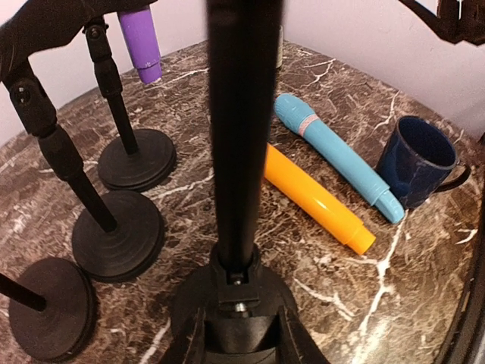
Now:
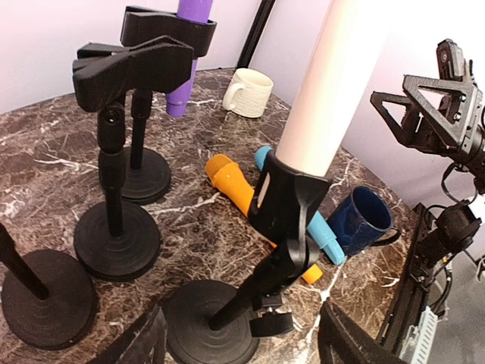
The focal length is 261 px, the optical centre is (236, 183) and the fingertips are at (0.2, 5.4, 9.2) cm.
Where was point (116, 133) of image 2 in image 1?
[32, 113]
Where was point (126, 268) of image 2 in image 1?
[123, 266]
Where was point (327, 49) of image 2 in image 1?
out of view
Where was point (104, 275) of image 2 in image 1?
[102, 277]
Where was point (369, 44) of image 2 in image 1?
out of view
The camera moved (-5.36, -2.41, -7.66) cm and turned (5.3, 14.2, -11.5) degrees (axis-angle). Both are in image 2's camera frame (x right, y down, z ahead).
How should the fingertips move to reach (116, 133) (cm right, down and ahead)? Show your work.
Same point in image 1: (32, 113)
Lens distortion: too large to triangulate
Depth by eye ~ 17.1 cm
Right of the camera ~ -8.6 cm
Down from the camera ~ -3.6 cm
From the fingertips = (right, down, depth) - fingertips = (-8.6, -3.6, 17.1) - (0.2, 5.4, 9.2) = (-8.8, -9.0, 7.9) cm
Is that point where the fingertips would close? no
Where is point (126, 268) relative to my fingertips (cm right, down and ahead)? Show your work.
Same point in image 1: (123, 266)
Lens distortion: large, but it has little effect on this depth
With the camera's turn undone = (123, 266) rotated by (-5.3, -14.2, 11.5) degrees = (8, 273)
Disparity in x = 8 - 126 = -118 px
Pixels from centre = 8 - 236 = -228 px
Depth = (focal length * move right - pixels from centre * move ahead) / disparity = (261 * (-5.36) - (-228) * (-7.66)) / (-118) = (-1398.96 - 1746.48) / (-118) = -3145.44 / (-118) = 26.7 cm
Right of the camera ~ -12.4 cm
Down from the camera ~ 9.7 cm
From the fingertips = (right, down, depth) - fingertips = (-12.4, 9.7, 26.7) - (0.2, 5.4, 9.2) = (-12.6, 4.3, 17.5) cm
Is that point where the fingertips would close? no
